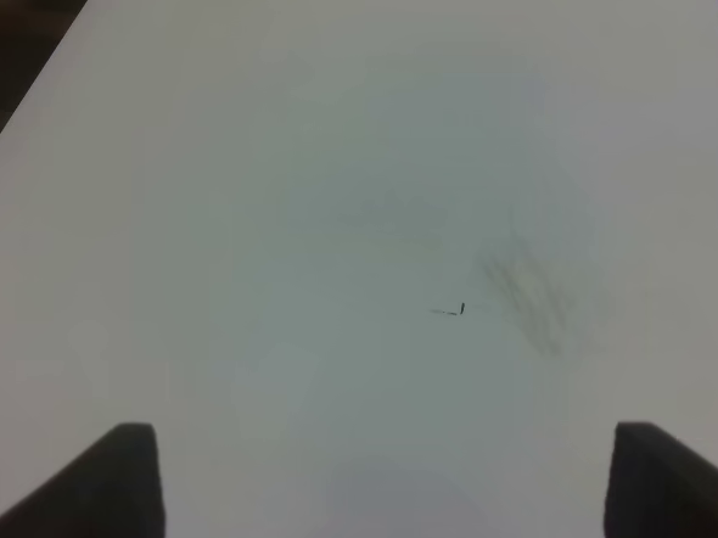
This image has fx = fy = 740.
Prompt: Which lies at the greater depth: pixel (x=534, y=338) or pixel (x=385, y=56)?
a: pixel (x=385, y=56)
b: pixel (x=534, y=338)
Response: a

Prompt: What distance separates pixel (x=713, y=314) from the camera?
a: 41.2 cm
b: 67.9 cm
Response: a

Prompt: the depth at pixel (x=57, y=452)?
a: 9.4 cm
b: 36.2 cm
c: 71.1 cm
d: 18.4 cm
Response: b

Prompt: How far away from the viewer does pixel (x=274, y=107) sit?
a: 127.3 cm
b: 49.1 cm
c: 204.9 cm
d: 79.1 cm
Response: b

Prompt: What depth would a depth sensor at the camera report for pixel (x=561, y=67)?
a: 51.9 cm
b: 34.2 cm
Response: a

